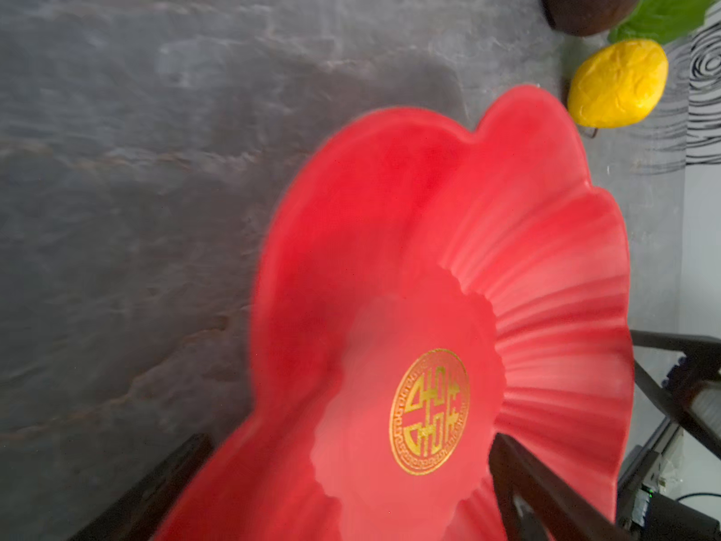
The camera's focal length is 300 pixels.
Give the 3D distance separating point (183,131) and point (262,522).
approx. 12.2cm
Estimate how far from the lens point (262,522) is.
approx. 10.1cm
Order point (183,131) and point (671,298) by distance to the camera: which is closest?
point (183,131)
What depth does the camera see point (45,207) at?
approx. 7.3cm
farther from camera: point (31,459) than point (492,349)?
no
